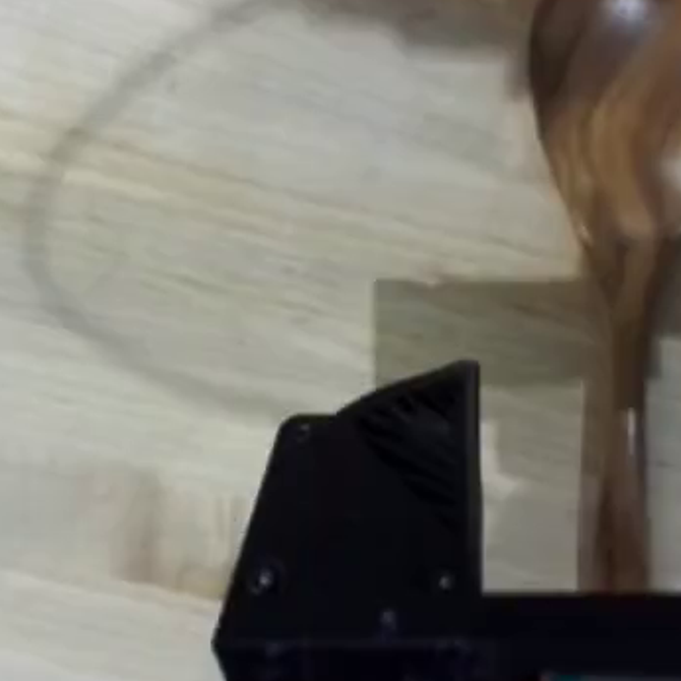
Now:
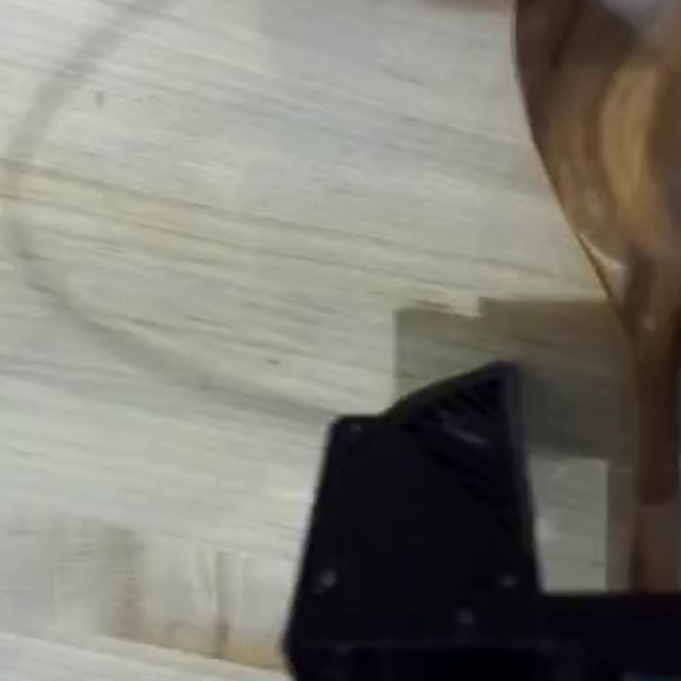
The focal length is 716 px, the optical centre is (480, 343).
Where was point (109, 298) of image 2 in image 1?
[161, 258]
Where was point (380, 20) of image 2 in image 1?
[416, 36]
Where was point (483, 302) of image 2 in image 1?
[483, 273]
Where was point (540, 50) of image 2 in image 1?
[548, 65]
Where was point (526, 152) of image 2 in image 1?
[534, 146]
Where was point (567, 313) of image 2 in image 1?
[557, 287]
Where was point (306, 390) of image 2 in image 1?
[326, 347]
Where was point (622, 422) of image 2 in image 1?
[599, 383]
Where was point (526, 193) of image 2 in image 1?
[528, 184]
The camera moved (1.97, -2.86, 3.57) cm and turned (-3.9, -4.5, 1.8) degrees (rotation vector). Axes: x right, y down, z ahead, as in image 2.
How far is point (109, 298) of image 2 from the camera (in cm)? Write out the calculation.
Same point in image 1: (161, 258)
Lens distortion: small
Without the rotation = (161, 258) rotated by (3.9, 4.5, -1.8) degrees = (220, 221)
Parallax in x = 220 - 109 = 111 px
Pixels from centre = 220 - 480 = -260 px
Depth = (focal length · move right - pixels from centre · move ahead) / parallax = (716 · 1.97 - (-260) · 3.57) / 111 = (1410.52 - (-928.2)) / 111 = 2338.72 / 111 = 21.1 cm
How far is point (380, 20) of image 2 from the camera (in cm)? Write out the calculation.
Same point in image 1: (416, 36)
Lens distortion: small
Without the rotation = (416, 36) rotated by (3.9, 4.5, -1.8) degrees = (461, -21)
Parallax in x = 461 - 380 = 81 px
Pixels from centre = 461 - 480 = -19 px
Depth = (focal length · move right - pixels from centre · move ahead) / parallax = (716 · 1.97 - (-19) · 3.57) / 81 = (1410.52 - (-67.83)) / 81 = 1478.35 / 81 = 18.3 cm
